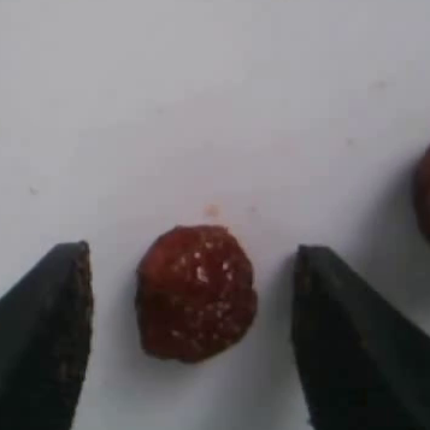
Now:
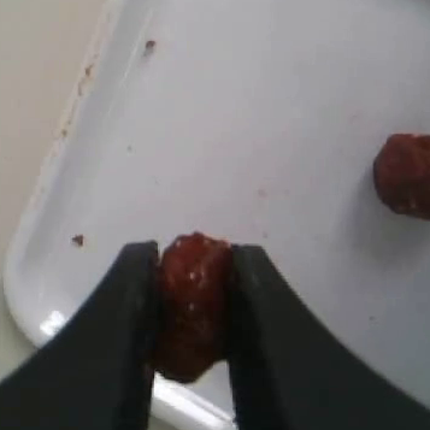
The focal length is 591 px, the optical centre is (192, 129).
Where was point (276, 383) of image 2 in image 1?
on the gripper
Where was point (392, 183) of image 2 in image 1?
out of view
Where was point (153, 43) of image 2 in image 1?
out of view
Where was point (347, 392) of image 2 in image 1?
on the gripper
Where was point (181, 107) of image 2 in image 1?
[67, 62]
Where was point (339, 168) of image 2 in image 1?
[346, 171]
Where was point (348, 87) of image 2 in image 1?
[371, 27]
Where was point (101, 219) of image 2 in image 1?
out of view
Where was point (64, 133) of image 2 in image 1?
out of view
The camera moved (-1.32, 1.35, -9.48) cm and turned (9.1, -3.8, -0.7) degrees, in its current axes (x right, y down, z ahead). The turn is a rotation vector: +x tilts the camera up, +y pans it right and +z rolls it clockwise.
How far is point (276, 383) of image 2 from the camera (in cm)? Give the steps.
Same point in image 1: it moves with the camera, so can't triangulate
Depth ≈ 7.1 cm
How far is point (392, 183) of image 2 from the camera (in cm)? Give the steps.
Same point in image 1: out of view, so can't triangulate
Depth ≈ 18.5 cm
